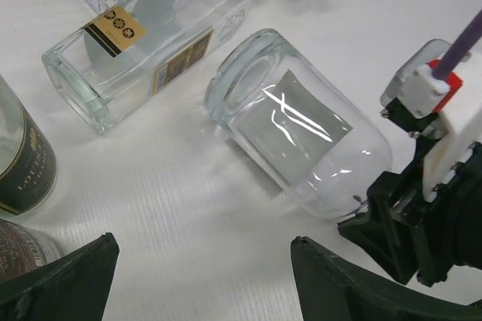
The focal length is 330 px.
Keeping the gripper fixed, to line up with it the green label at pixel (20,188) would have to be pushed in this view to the right.
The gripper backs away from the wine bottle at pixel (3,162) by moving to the right.
